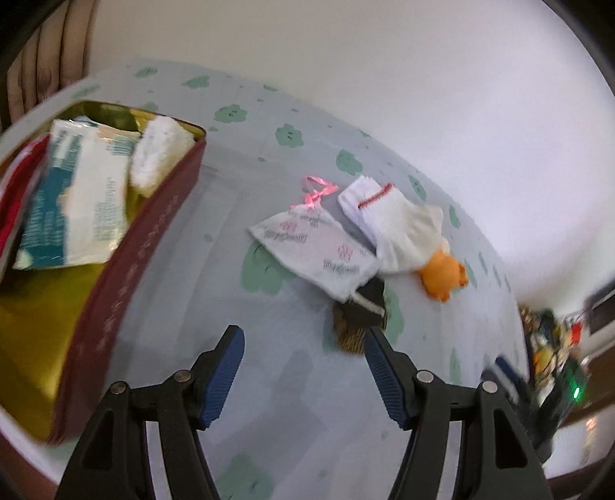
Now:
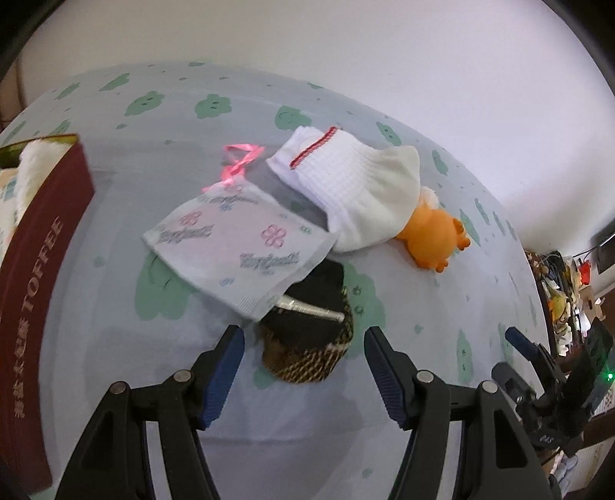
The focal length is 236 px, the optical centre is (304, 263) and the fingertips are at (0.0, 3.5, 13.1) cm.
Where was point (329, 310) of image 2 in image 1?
[376, 308]
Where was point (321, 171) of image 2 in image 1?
[379, 215]
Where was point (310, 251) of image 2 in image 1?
[366, 267]
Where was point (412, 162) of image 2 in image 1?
[438, 219]
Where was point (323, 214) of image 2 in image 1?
[369, 243]
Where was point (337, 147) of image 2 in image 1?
[391, 200]
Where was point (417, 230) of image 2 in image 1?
[432, 269]
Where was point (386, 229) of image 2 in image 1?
[414, 263]
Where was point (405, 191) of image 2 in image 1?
[430, 240]
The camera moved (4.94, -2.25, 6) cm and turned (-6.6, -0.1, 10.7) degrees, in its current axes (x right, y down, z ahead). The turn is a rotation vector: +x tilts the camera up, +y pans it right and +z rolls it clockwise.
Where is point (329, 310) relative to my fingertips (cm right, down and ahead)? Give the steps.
Match in image 1: (376, 308)
Lens distortion: too large to triangulate
Estimated depth ≈ 12.6 cm
Right of the camera = (x - centre x) * depth / focal length = (329 - 304) * 12.6 / 236 = 1.3 cm
Down from the camera = (y - centre y) * depth / focal length = (310 - 263) * 12.6 / 236 = 2.5 cm
From the fingertips = (right, down, depth) - fingertips = (1.3, 2.5, 12.6) - (0.0, 3.5, 13.1) = (1.3, -1.0, -0.5) cm
Between the fingers? maybe
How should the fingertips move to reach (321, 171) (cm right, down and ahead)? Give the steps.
Match in image 1: (379, 215)
Lens distortion: too large to triangulate
Estimated depth ≈ 14.9 cm
Right of the camera ≈ 1.1 cm
Down from the camera ≈ -6.1 cm
From the fingertips = (right, down, depth) - fingertips = (1.1, -6.1, 14.9) - (0.0, 3.5, 13.1) = (1.1, -9.6, 1.8) cm
Between the fingers? no
